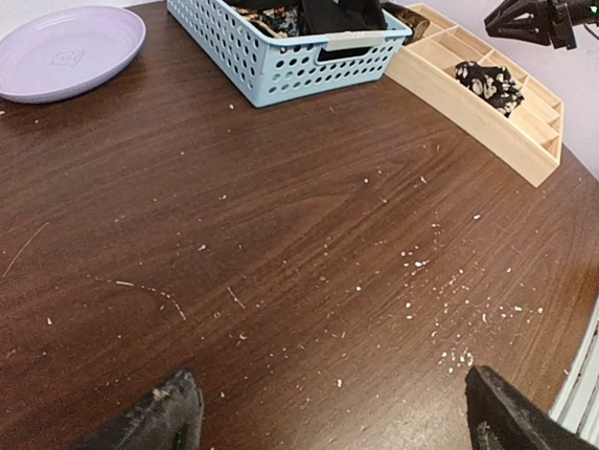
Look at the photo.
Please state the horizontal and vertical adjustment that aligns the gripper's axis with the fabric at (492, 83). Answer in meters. Right 0.201 m / up 0.065 m
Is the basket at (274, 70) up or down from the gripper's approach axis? Up
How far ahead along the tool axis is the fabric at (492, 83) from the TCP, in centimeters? 36.8 cm
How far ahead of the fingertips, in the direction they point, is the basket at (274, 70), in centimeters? 26.4 cm
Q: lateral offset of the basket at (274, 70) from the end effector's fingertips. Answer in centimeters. Left 5.6 cm
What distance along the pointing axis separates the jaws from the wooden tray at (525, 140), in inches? 13.0 in
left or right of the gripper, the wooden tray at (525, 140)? Right
